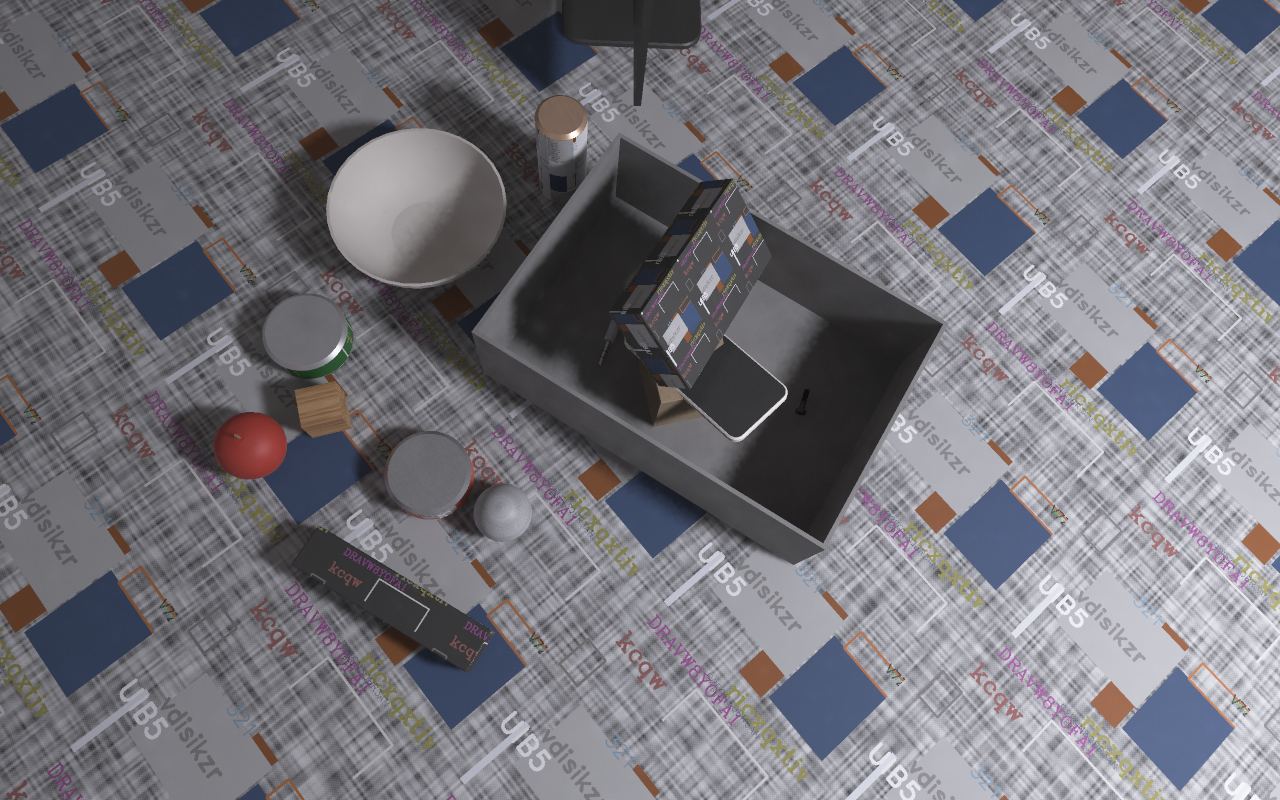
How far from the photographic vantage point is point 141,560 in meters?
0.859

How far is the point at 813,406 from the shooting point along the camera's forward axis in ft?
3.119

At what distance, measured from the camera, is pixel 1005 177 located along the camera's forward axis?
1056mm

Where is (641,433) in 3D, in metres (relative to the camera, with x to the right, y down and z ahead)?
(0.001, 0.031, 0.807)

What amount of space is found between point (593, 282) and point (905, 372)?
34.7cm

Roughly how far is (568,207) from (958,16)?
61.4 centimetres

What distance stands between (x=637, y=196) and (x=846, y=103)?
0.985 ft

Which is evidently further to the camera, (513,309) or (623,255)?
(623,255)

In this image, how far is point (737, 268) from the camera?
0.847 metres

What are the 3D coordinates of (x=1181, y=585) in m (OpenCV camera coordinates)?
(0.567, 0.194, 0.924)

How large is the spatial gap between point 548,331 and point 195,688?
486 mm

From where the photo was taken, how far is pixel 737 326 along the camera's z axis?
0.972 m

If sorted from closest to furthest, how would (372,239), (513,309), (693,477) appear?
(693,477)
(513,309)
(372,239)

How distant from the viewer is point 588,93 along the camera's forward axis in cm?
104.9

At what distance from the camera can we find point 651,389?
35.07 inches

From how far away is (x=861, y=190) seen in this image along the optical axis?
40.81 inches

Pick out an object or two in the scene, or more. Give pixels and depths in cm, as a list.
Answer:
- plug (608, 341): 94.7 cm
- can (308, 336): 90.1 cm
